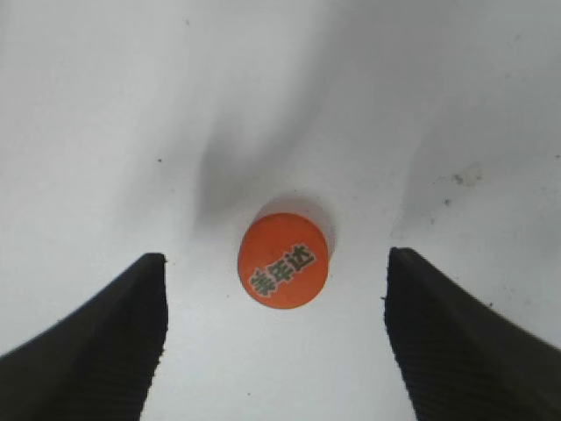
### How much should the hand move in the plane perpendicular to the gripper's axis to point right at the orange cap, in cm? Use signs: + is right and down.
(0.2, -0.4)

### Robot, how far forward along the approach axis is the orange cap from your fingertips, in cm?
0.7

